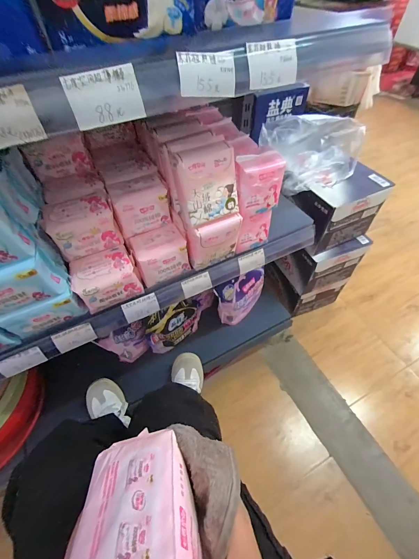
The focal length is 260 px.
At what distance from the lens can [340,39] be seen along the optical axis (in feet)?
5.151

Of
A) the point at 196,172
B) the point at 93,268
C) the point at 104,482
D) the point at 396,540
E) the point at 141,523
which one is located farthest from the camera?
the point at 396,540

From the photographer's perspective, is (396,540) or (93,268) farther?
(396,540)

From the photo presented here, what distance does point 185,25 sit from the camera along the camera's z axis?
10.43 inches

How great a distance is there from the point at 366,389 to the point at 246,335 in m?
0.472

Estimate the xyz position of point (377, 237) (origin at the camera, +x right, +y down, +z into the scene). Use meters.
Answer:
(0.895, -0.224, 1.407)

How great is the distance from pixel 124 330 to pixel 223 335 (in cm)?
33.1

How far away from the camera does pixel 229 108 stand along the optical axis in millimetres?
695

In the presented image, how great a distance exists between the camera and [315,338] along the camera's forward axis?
1.049 m

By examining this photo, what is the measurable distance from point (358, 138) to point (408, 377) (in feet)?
2.778

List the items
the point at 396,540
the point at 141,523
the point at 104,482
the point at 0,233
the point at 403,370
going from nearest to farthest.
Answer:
the point at 141,523, the point at 104,482, the point at 0,233, the point at 396,540, the point at 403,370

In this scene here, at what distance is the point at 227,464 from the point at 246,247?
0.438 m

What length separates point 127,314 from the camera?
1.695ft

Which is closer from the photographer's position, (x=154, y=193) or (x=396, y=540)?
(x=154, y=193)

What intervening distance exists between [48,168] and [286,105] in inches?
28.36

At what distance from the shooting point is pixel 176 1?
0.817ft

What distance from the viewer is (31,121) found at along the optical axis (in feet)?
0.812

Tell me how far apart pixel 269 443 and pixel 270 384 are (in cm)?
18.4

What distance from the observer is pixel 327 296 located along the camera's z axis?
107.4cm

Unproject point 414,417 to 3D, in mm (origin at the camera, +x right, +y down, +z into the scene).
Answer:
(677, 455, 869)

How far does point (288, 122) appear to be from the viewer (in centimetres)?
71.7

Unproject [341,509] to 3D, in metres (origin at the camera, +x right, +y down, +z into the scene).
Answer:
(0.368, 0.643, 0.737)
